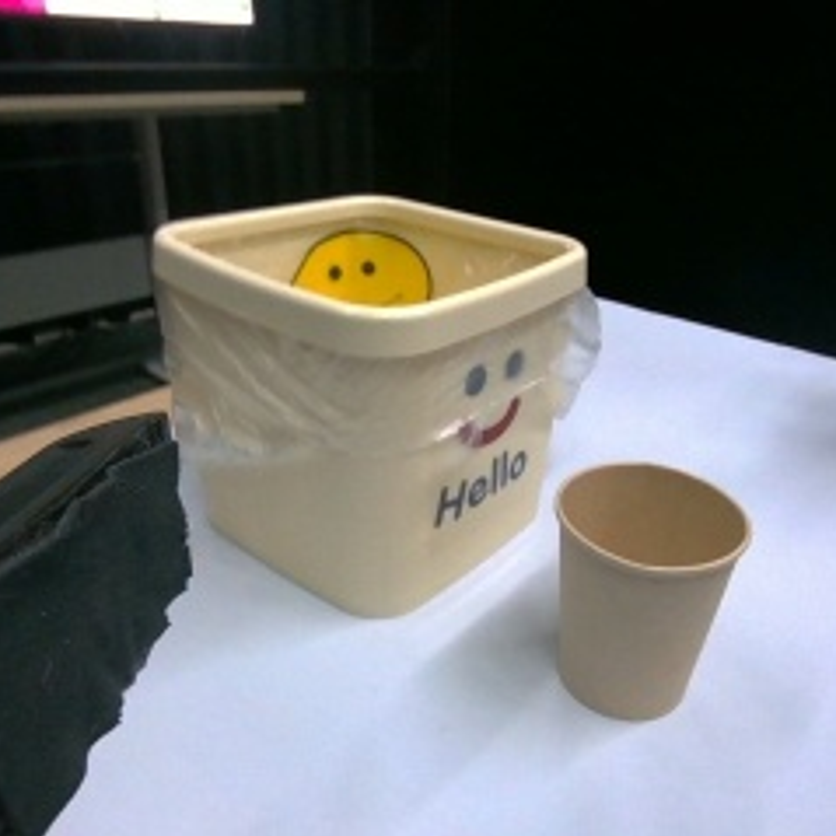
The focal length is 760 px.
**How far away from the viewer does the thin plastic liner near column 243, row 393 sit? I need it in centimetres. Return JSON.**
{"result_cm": 32.2}

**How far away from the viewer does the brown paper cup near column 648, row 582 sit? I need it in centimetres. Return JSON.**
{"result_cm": 25.8}

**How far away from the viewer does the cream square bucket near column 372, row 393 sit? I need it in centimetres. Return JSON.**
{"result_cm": 28.4}

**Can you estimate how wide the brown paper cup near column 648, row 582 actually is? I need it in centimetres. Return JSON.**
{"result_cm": 5.9}

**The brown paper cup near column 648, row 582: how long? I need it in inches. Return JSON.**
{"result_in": 4.0}

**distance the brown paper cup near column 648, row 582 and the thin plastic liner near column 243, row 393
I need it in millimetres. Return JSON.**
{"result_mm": 182}

